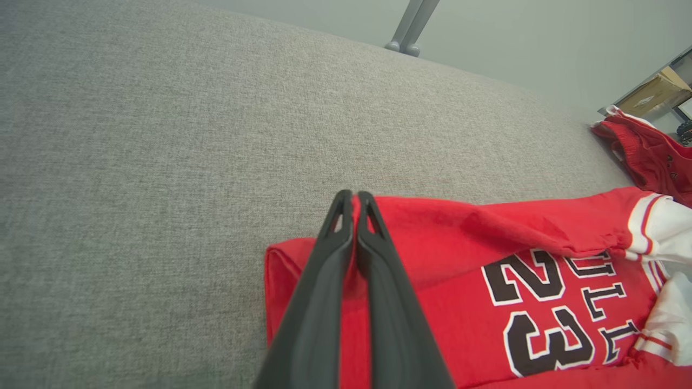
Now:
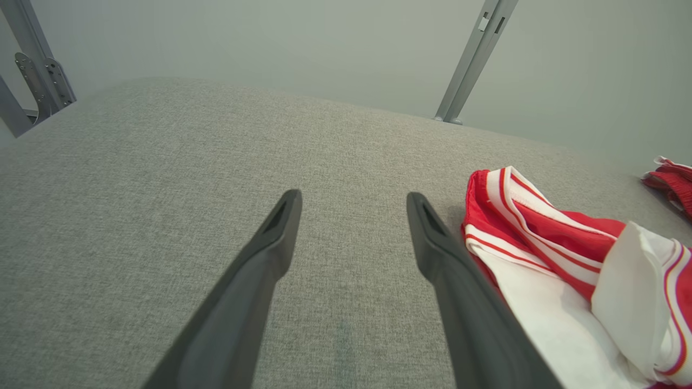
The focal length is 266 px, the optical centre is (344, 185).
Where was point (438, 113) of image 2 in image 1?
[394, 37]
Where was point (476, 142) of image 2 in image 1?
[446, 86]
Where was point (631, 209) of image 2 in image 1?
[585, 164]
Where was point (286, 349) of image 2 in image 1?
out of view
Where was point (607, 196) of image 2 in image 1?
[566, 151]
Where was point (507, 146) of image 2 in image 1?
[478, 91]
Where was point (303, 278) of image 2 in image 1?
[253, 321]
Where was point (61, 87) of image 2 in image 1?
out of view
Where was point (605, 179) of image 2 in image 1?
[564, 130]
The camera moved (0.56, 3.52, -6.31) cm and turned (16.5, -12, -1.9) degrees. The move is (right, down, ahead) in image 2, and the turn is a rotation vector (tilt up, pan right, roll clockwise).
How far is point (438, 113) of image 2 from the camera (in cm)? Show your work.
Same point in image 1: (394, 37)
Lens distortion: small
Corrected for the turn = (394, 37) rotated by (-16.5, 12, 1.9) degrees = (450, 122)
Parallax in x = 450 - 438 = 12 px
Pixels from centre = 450 - 344 = 106 px
Depth = (focal length * move right - pixels from centre * move ahead) / parallax = (266 * 0.56 - 106 * (-6.31)) / 12 = (148.96 - (-668.86)) / 12 = 817.82 / 12 = 68.2 cm
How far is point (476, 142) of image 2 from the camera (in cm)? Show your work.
Same point in image 1: (446, 86)
Lens distortion: small
Corrected for the turn = (446, 86) rotated by (-16.5, 12, 1.9) degrees = (510, 166)
Parallax in x = 510 - 476 = 34 px
Pixels from centre = 510 - 344 = 166 px
Depth = (focal length * move right - pixels from centre * move ahead) / parallax = (266 * 0.56 - 166 * (-6.31)) / 34 = (148.96 - (-1047.46)) / 34 = 1196.42 / 34 = 35.2 cm
